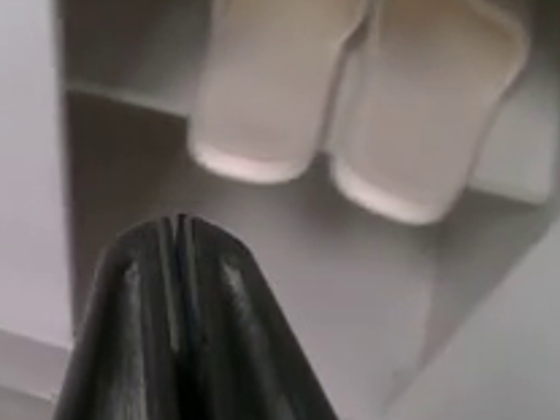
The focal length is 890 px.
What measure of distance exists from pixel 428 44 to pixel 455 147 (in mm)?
74

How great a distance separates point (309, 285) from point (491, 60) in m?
0.269

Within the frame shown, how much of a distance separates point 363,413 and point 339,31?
12.39 inches

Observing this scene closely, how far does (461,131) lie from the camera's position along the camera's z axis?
56.6 centimetres

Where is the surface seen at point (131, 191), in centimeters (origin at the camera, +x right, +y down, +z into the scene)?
(-13.4, -1.7, 79.3)

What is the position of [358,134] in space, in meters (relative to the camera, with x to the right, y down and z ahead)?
(0.043, -0.043, 0.547)

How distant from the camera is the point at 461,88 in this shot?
1.908ft

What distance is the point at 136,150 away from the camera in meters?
0.814

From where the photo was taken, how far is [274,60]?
22.43 inches

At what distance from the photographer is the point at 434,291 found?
787 millimetres

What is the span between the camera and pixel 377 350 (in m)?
0.765

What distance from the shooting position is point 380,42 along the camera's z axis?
0.586 metres

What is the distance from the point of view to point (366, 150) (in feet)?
1.772

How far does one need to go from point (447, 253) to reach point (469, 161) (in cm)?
23.7

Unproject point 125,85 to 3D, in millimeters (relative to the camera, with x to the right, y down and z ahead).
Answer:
(-97, -78, 558)

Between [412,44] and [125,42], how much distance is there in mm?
179

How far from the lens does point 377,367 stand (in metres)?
0.759

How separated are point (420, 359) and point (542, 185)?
0.790 feet
